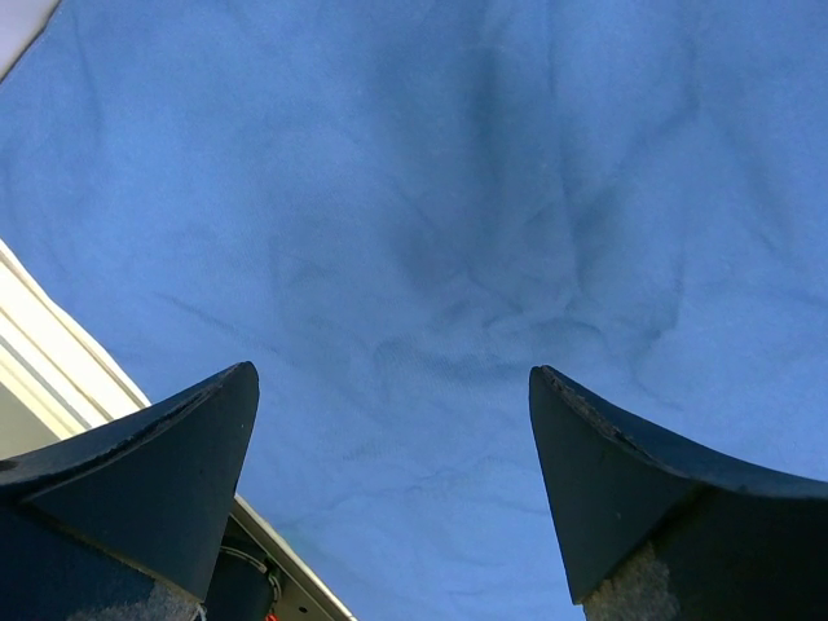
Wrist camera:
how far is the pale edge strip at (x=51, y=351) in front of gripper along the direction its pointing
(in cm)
8.5cm more.
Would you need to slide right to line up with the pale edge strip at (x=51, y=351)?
No.
